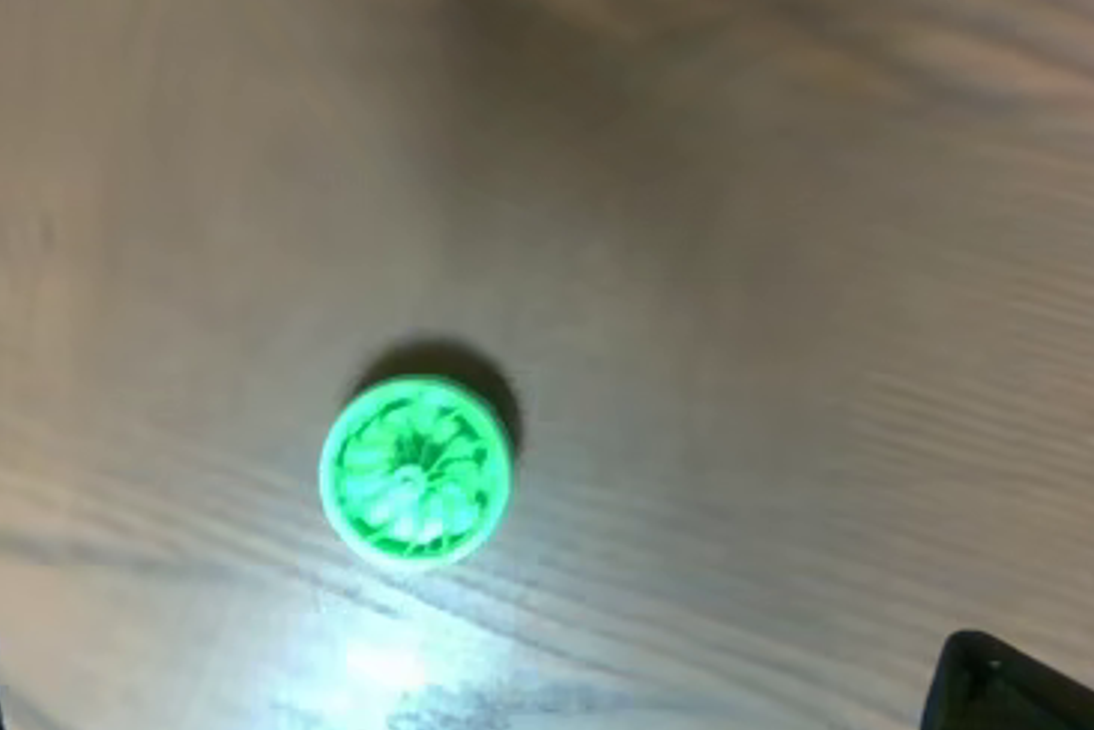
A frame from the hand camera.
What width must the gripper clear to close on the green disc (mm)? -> 51
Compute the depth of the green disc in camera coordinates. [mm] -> 262
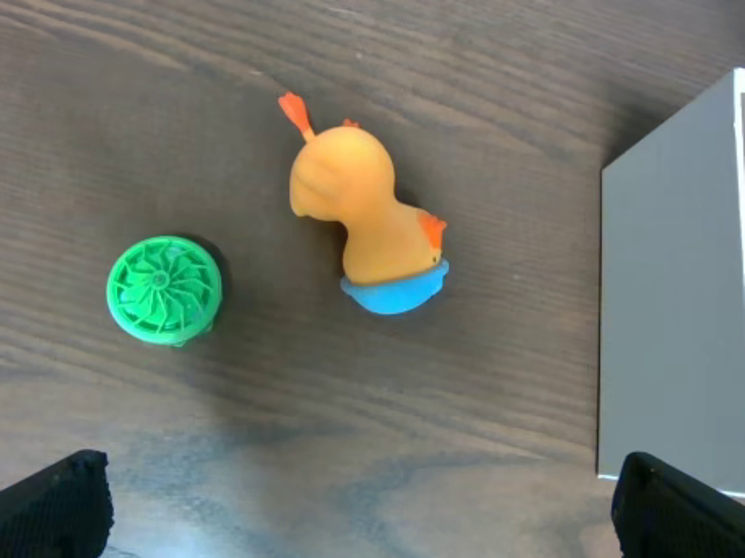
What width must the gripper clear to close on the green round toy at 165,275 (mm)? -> 50
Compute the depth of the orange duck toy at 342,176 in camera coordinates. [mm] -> 251
